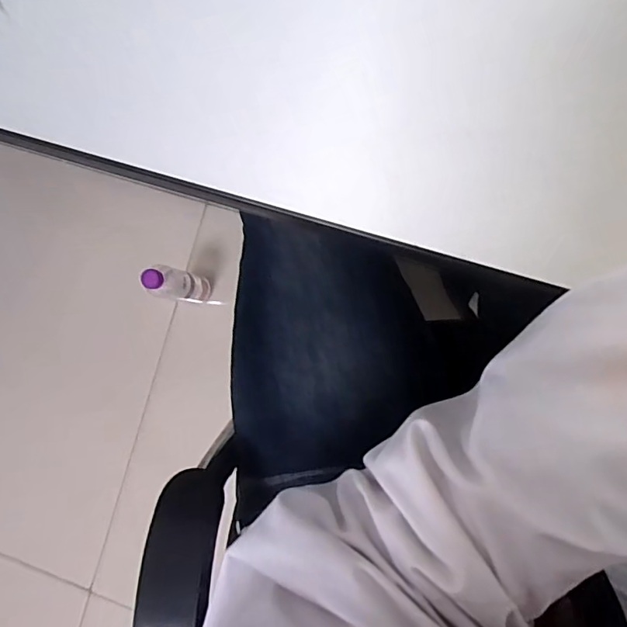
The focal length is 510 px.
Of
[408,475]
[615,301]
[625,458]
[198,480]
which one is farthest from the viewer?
[198,480]

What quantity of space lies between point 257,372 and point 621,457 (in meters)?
0.283

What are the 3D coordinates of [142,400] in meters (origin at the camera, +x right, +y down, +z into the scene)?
(-0.319, 0.161, 0.952)

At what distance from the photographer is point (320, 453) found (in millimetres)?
376

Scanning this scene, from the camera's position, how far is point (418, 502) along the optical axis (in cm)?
19.1

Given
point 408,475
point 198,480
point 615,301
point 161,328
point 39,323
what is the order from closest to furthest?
point 615,301, point 408,475, point 198,480, point 39,323, point 161,328

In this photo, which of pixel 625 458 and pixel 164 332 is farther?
pixel 164 332

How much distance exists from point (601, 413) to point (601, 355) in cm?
2.0

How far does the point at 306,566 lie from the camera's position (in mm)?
196

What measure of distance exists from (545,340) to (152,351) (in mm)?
850

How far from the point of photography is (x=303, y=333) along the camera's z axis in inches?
15.58

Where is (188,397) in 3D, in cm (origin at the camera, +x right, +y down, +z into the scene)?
(-25.8, 17.4, 105.8)

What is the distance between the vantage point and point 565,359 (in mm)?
181

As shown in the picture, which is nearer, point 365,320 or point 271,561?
point 271,561

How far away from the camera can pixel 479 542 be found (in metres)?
0.176

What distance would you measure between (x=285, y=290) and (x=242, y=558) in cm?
21.4

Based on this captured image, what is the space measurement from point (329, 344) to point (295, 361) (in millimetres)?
30

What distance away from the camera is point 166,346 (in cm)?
97.1

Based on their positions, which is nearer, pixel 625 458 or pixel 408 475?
pixel 625 458

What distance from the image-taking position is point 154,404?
0.983m

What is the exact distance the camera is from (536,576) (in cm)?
17.3

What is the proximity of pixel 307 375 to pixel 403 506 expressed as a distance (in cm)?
20.2

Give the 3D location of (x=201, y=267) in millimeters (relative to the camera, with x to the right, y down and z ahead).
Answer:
(-208, -86, 950)
